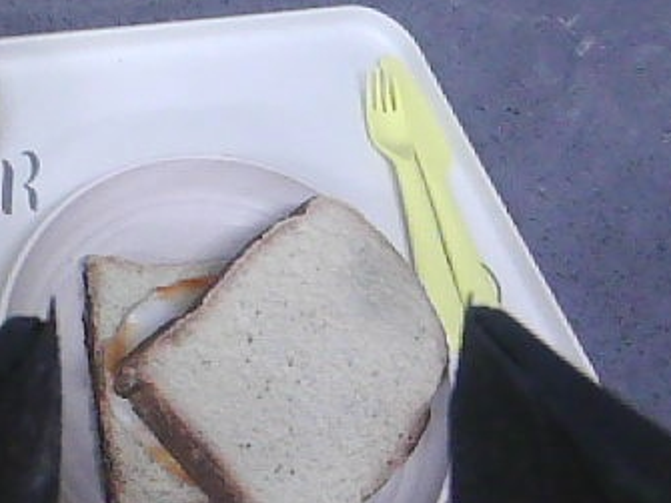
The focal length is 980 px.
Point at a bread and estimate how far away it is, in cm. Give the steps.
Pixel: (289, 389)
Opposite edges: (215, 285), (388, 474)
Size in pixels = sqrt((388 - 215)**2 + (474 - 285)**2) = 256 px
True size ~ 10.0 cm
Depth = focal length * true size / size in pixels = 980 * 10.0 / 256 = 38.3 cm
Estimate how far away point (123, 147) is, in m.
0.46
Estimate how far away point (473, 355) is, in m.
0.11
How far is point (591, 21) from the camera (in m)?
0.65
